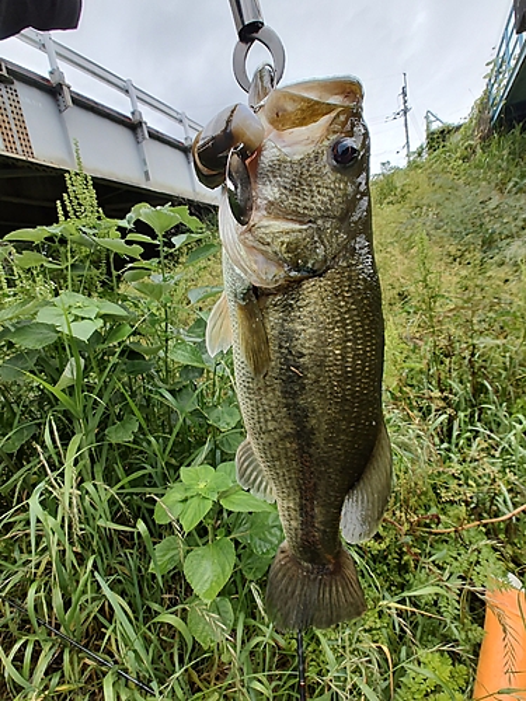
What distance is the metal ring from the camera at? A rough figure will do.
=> Approximately 13 inches.
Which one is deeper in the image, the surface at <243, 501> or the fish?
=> The surface at <243, 501>.
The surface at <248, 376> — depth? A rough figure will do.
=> Approximately 15 inches.
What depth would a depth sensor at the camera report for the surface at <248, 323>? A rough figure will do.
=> Approximately 14 inches.
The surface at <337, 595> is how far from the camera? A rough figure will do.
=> Approximately 15 inches.
